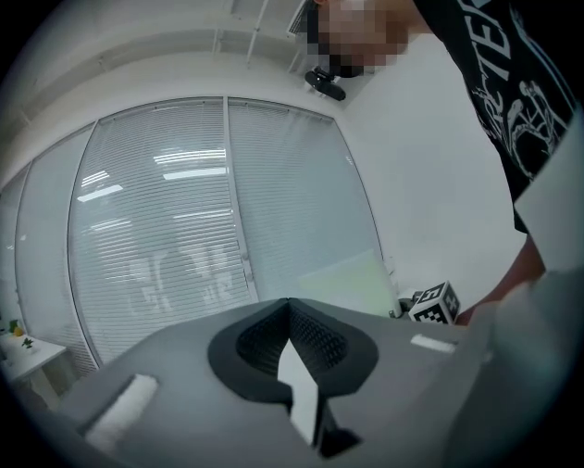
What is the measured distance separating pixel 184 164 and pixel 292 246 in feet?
2.499

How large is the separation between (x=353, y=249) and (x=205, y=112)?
1457 millimetres

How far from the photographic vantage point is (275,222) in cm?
76.5

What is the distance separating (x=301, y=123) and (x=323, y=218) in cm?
88.3

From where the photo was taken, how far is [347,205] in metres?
1.036

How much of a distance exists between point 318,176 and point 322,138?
0.466 metres

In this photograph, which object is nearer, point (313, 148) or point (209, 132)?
point (209, 132)

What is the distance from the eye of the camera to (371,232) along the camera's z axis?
3.630ft

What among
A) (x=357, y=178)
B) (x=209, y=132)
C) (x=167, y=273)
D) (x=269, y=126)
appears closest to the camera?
(x=167, y=273)

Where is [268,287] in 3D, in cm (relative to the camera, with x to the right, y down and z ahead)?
(-11.8, 27.5, 68.3)

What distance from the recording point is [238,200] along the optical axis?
70.3cm

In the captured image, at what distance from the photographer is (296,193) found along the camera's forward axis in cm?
86.1

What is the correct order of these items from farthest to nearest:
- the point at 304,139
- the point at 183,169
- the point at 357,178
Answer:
the point at 357,178 > the point at 304,139 > the point at 183,169

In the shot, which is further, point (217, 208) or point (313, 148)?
point (313, 148)

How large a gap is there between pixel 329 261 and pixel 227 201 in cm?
69.1

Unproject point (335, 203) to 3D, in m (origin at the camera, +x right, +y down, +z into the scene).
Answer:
(0.319, -0.224, 0.984)

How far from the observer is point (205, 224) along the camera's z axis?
0.613 metres

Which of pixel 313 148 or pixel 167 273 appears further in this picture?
pixel 313 148

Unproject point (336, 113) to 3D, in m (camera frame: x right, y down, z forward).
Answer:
(0.535, -1.452, 1.326)

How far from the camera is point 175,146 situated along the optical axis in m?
0.590

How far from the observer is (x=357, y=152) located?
1.283 m

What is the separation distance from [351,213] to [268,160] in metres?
0.717

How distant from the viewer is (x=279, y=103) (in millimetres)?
973
